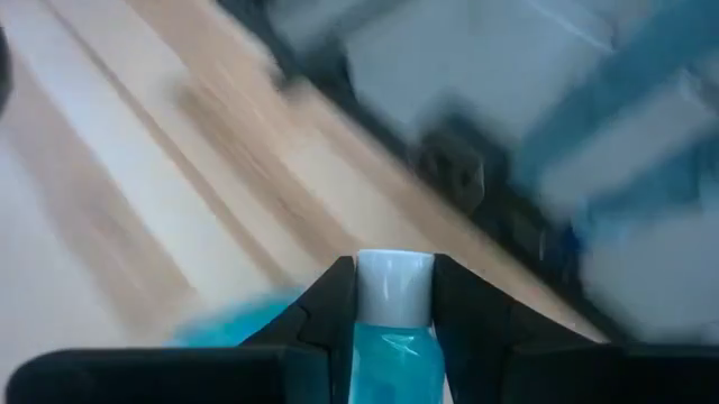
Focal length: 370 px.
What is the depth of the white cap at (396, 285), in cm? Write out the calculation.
Real span ≈ 1.9 cm
Edges: (396, 250), (396, 327)
Span in pixels = 327 - 250 = 77 px
Depth = focal length * real span / span in pixels = 370 * 1.9 / 77 = 9.1 cm
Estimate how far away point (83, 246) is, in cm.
20.8
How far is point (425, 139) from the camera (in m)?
0.243
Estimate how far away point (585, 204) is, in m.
0.225
